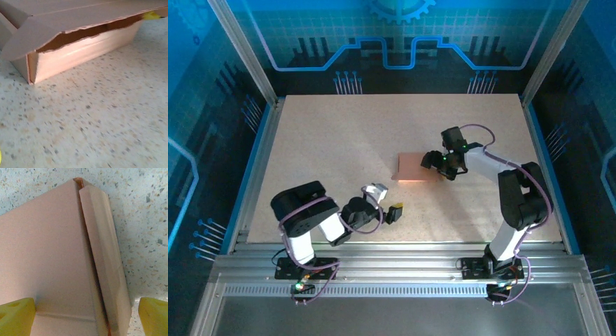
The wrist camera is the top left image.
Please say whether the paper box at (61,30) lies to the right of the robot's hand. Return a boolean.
False
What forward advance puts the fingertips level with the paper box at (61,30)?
0.041 m
